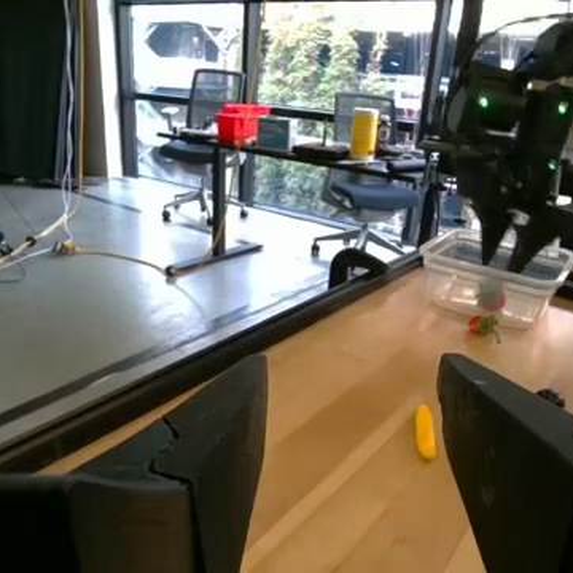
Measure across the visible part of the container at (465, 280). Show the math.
Real size: about 14.6 cm
Opposite edges: (425, 266), (555, 291)
Size in pixels = sqrt((555 - 425)^2 + (291 - 266)^2) = 132 px
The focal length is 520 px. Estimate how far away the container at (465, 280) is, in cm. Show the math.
Distance = focal length * real size / size in pixels = 520 * 14.6 / 132 = 57.5 cm
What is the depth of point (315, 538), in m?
0.306
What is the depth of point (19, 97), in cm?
427.1
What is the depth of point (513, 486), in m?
0.074
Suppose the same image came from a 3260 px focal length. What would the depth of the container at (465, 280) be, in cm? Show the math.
Distance = focal length * real size / size in pixels = 3260 * 14.6 / 132 = 360.6 cm
